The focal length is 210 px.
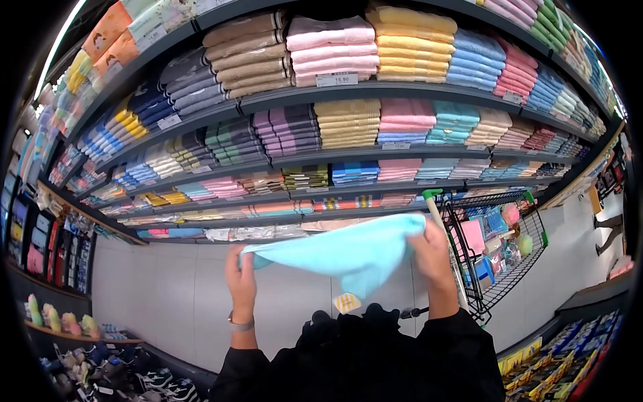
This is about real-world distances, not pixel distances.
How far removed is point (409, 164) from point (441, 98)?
331 mm

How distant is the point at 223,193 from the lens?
0.991 metres

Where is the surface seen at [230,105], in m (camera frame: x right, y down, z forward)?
(-0.252, -0.269, 0.499)

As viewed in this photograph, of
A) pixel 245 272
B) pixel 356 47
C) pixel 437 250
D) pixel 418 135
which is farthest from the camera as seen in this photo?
pixel 418 135

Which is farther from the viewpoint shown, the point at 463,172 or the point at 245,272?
the point at 463,172

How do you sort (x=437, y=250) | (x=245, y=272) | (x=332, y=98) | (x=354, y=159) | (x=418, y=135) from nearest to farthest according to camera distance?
(x=437, y=250) → (x=245, y=272) → (x=332, y=98) → (x=418, y=135) → (x=354, y=159)

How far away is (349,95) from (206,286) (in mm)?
1955

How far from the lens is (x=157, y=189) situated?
898 millimetres

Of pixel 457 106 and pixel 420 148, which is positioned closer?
pixel 457 106

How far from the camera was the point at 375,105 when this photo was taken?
54.0cm

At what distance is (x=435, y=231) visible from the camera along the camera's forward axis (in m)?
0.257

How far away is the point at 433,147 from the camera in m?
0.719

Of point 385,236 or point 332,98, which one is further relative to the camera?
point 332,98

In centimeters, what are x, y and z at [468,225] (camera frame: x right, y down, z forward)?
(78.1, 12.3, 90.0)

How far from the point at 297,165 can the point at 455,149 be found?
2.145ft

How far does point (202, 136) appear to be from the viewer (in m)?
0.626

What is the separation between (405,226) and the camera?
25.2 centimetres

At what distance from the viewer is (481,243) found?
0.838 metres

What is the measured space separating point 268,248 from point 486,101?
2.924 feet

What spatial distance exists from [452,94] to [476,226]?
2.265ft

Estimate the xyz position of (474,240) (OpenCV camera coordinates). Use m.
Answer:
(0.805, 0.201, 0.865)

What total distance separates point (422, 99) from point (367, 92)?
0.694ft

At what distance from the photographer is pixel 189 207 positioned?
1.162m
